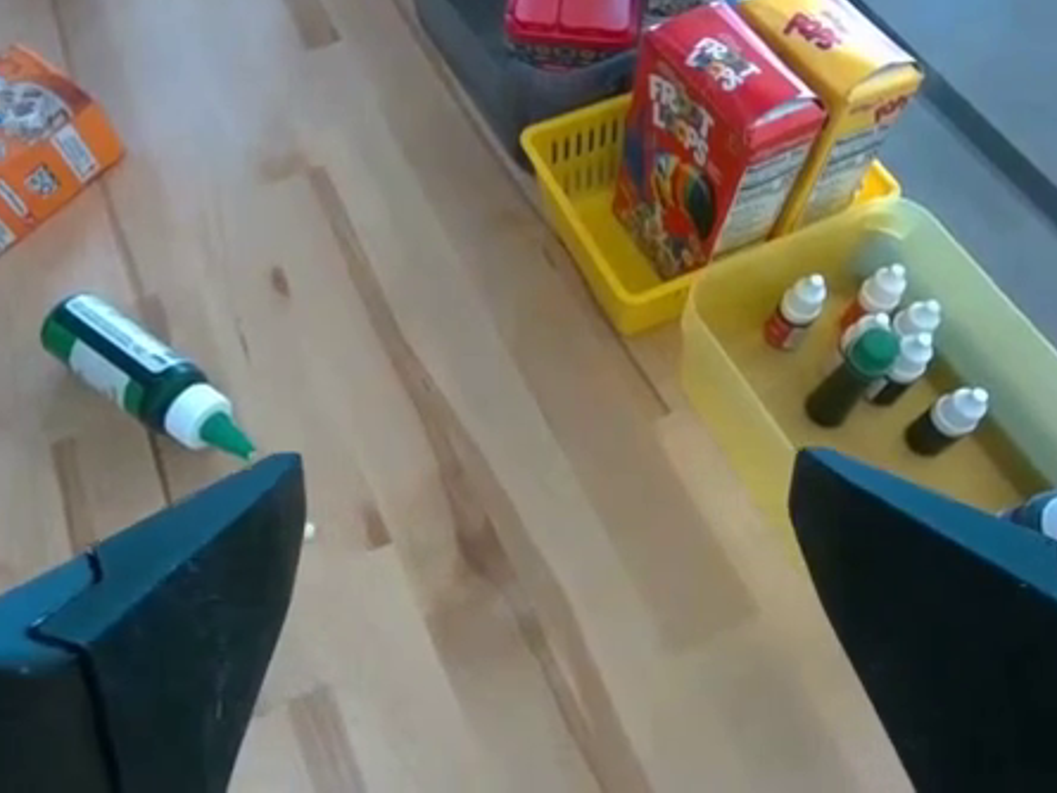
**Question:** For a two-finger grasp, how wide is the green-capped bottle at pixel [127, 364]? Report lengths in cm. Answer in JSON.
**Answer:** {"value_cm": 3.3}

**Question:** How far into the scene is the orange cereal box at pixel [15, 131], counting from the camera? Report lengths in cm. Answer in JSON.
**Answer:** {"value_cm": 40.0}

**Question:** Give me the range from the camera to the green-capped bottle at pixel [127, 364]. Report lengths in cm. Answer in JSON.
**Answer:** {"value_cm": 34.5}

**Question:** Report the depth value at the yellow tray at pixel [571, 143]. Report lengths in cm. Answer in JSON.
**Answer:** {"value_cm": 39.5}

